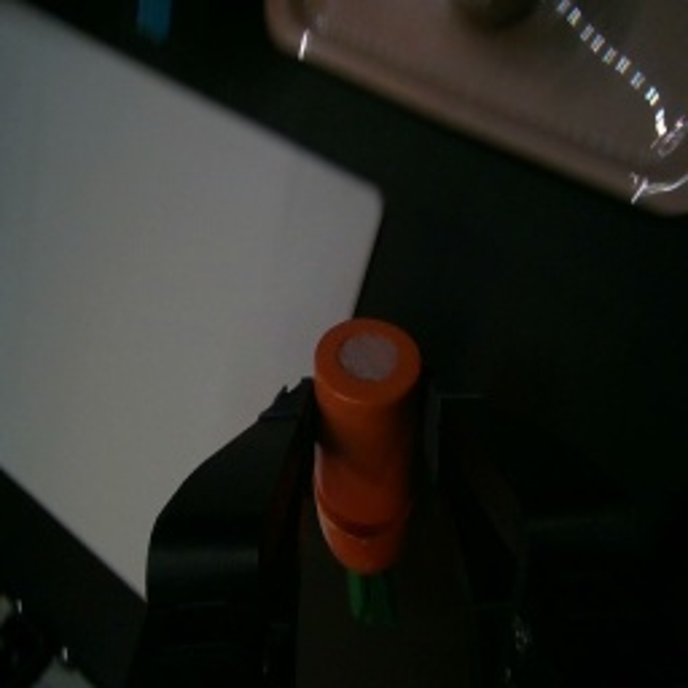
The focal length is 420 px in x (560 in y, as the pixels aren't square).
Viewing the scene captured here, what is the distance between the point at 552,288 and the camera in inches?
7.92

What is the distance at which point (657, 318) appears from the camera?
0.185 m

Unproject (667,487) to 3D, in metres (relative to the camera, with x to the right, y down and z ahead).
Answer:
(0.144, 0.049, 0.187)

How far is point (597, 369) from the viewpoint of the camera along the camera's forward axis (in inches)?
7.70

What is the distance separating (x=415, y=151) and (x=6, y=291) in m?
0.377

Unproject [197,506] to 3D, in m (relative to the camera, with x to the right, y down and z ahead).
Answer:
(-0.027, 0.023, 0.077)

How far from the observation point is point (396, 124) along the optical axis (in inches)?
8.88

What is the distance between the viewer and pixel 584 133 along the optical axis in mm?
191

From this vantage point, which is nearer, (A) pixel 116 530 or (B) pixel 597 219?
(B) pixel 597 219

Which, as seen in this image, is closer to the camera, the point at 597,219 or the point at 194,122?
the point at 597,219

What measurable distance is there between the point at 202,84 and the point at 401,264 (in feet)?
0.528

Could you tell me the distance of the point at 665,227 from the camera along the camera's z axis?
18.2 centimetres

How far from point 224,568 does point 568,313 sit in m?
0.184

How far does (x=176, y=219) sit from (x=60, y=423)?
18.4 centimetres

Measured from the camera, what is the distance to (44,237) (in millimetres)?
349

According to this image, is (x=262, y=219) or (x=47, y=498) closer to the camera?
(x=262, y=219)

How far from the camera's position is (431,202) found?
0.221 m

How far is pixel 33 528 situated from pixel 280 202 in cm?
33.3

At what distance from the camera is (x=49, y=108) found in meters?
0.332

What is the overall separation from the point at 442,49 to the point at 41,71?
0.318 meters

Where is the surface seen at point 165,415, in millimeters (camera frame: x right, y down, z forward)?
(-131, 40, 305)
